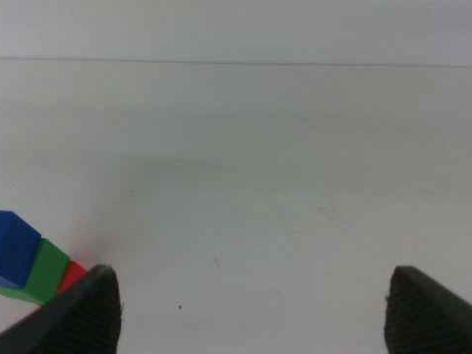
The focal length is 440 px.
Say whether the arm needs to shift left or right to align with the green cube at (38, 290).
left
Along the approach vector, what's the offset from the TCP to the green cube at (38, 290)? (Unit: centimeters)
25.0
